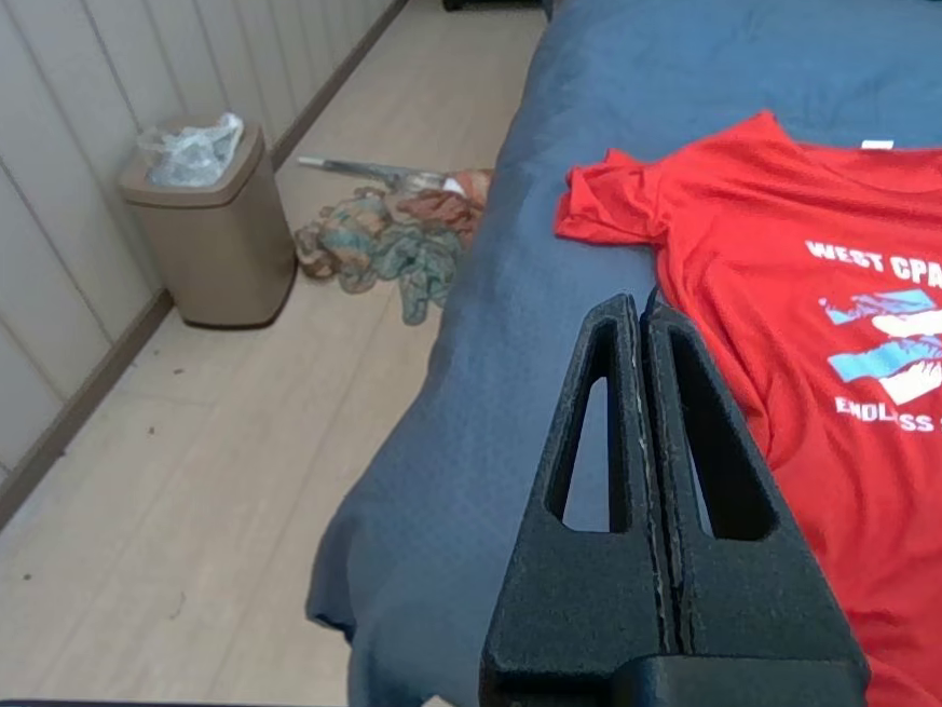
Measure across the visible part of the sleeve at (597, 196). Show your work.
Actual size ≈ 7.1 cm
Opposite edges: (562, 196), (657, 196)
Size in pixels = 657 − 562 = 95 px
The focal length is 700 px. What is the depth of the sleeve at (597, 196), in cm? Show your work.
Depth = focal length × actual size / size in pixels = 700 × 7.1 / 95 = 52.3 cm
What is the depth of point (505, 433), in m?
0.412
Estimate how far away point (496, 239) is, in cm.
53.7
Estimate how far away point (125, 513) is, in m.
0.919
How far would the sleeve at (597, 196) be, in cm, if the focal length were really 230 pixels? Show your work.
Depth = focal length × actual size / size in pixels = 230 × 7.1 / 95 = 17.2 cm
